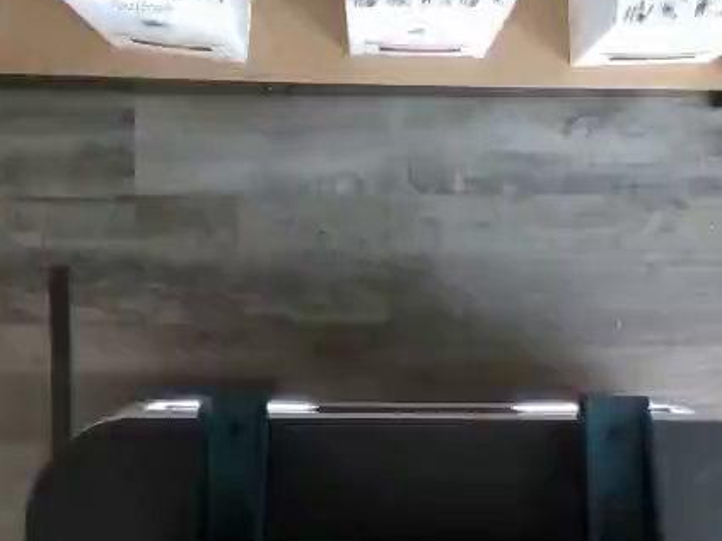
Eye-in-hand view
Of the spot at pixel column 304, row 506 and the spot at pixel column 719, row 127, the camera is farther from the spot at pixel column 719, row 127.
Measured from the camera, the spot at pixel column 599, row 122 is 993 mm away.
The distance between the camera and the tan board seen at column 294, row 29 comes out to 923 mm.
